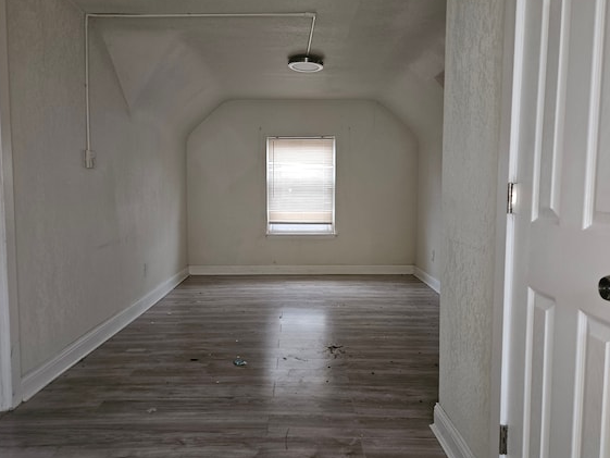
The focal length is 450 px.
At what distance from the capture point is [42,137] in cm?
269

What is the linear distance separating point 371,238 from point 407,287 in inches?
45.6

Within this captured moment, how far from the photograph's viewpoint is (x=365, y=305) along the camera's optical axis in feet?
15.6

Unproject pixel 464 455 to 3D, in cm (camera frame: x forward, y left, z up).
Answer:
(181, -64, -91)

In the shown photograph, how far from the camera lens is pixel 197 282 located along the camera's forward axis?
6.00 meters

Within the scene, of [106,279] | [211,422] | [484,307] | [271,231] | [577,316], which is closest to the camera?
[577,316]

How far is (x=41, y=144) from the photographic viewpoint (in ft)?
8.79

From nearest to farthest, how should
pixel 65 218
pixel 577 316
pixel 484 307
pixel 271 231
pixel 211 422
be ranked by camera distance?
pixel 577 316 → pixel 484 307 → pixel 211 422 → pixel 65 218 → pixel 271 231

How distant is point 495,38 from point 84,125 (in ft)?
9.05

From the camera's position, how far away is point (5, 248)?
7.65 ft

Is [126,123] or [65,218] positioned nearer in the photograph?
[65,218]

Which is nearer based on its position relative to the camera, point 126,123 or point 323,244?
point 126,123

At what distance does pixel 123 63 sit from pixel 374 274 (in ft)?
14.1

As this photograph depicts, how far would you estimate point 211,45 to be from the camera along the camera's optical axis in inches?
156

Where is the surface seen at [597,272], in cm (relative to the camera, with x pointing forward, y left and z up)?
(102, -66, -10)

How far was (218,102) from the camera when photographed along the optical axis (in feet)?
20.4

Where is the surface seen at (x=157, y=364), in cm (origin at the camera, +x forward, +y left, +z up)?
(308, 101, -93)

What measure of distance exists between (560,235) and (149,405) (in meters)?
2.21

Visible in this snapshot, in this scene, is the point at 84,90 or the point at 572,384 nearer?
the point at 572,384

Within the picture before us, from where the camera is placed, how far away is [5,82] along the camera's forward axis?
2323 millimetres

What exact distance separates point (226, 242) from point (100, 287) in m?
3.08

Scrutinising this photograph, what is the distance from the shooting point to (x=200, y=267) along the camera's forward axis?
21.5 feet

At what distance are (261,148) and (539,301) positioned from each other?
5503mm
